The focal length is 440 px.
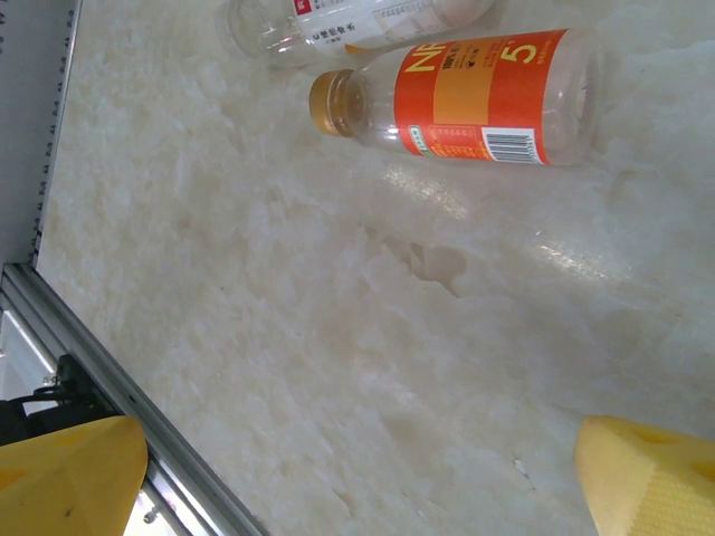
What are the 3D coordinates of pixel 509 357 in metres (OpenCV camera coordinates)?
(0.089, 0.050, 0.256)

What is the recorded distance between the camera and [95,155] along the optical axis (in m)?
0.494

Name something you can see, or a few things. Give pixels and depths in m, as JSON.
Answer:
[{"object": "orange label", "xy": [480, 95], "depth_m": 0.195}, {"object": "white label", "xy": [346, 20], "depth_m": 0.250}, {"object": "metal rail", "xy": [123, 380], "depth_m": 0.495}]

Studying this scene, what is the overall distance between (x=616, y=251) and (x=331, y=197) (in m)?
0.185

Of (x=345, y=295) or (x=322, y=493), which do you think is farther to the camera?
(x=322, y=493)

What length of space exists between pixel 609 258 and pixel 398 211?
0.127 m

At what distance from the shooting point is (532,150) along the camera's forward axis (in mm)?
197

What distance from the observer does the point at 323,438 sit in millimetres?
336

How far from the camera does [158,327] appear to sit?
0.446 meters

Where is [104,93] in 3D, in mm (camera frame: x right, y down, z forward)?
(-278, -197, 477)

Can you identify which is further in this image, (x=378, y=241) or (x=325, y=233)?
(x=325, y=233)

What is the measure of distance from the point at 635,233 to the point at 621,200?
0.018 m

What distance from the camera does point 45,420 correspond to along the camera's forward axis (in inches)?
18.03

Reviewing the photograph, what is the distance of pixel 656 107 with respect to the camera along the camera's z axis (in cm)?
21.1

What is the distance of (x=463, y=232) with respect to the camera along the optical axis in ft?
0.879

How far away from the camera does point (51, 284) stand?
0.570 meters

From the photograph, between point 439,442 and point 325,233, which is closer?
point 439,442

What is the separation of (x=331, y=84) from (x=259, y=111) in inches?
4.31
